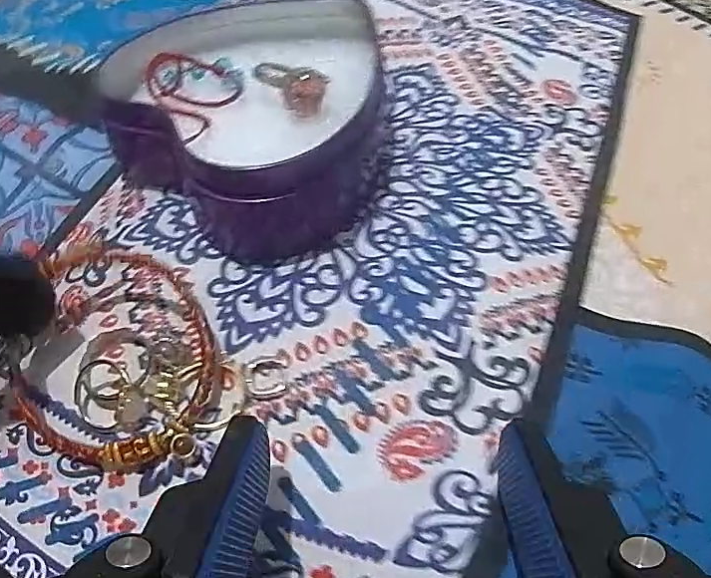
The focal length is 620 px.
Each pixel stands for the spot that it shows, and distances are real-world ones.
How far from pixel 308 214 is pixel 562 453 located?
0.09 meters

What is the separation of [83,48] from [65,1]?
0.06 meters

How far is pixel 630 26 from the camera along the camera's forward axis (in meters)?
0.26

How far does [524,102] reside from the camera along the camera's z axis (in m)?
0.23

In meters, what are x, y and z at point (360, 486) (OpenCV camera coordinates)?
(0.001, 0.044, 0.131)

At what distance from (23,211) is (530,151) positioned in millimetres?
189

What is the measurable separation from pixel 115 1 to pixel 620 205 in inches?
10.97

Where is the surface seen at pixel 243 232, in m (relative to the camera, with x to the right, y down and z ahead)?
(-0.031, -0.016, 0.171)

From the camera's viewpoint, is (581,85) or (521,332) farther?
(581,85)

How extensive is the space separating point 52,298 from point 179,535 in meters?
0.10

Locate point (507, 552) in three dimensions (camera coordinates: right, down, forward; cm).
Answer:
(3.0, 5.3, 11.3)

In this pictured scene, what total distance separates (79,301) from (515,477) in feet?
0.44

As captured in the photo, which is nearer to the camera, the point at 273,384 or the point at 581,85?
the point at 273,384

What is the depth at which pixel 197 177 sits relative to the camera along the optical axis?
163 millimetres

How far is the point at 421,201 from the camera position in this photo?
0.632 ft

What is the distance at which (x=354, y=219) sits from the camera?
0.610 ft

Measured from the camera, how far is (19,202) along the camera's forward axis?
20.9cm

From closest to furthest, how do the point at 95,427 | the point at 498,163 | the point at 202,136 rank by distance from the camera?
the point at 95,427 → the point at 202,136 → the point at 498,163

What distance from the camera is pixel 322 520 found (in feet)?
0.41

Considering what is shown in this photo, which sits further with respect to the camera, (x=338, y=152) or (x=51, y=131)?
(x=51, y=131)

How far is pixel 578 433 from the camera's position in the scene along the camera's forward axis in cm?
13.6

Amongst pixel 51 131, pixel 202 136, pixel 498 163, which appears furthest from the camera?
pixel 51 131

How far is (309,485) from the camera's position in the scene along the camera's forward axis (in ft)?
0.43
